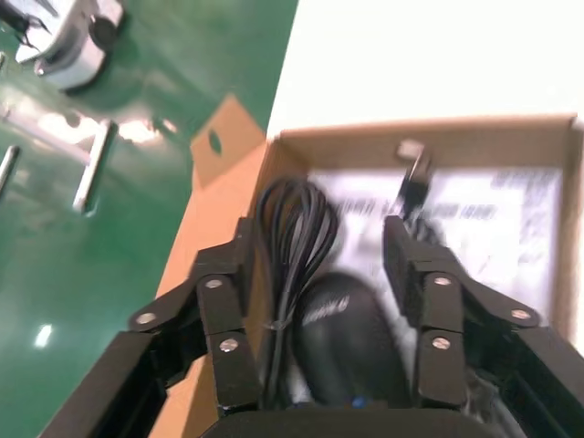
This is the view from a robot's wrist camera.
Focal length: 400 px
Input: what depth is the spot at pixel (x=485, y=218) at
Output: I'd estimate 227 millimetres.
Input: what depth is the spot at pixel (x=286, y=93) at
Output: I'd estimate 338 millimetres.
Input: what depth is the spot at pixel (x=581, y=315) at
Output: I'd estimate 189 millimetres.
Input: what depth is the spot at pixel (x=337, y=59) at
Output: I'd estimate 322 millimetres.
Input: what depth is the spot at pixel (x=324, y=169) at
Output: I'd estimate 290 millimetres.
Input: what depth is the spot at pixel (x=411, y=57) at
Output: I'd estimate 286 millimetres.
